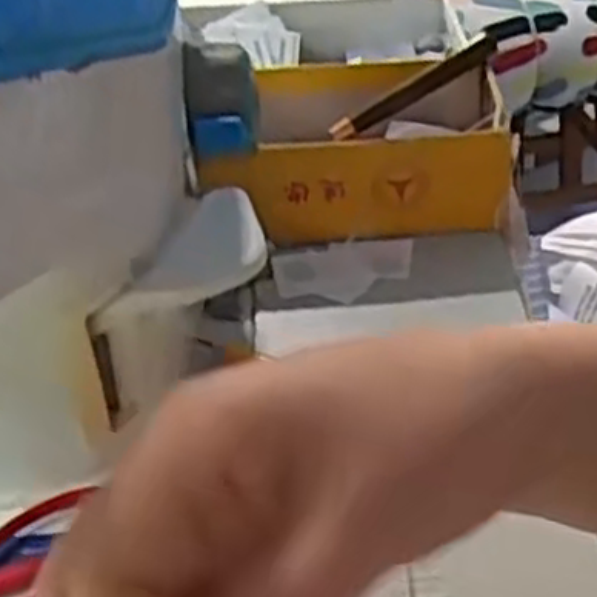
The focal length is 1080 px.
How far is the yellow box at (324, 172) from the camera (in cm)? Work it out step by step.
Endpoints: (199, 166), (512, 139)
Physical size ≈ 15.2 cm
Size in pixels = √((512 - 199)² + (166 - 139)²) = 314 px
Depth = focal length × physical size / size in pixels = 1080 × 15.2 / 314 = 52.3 cm
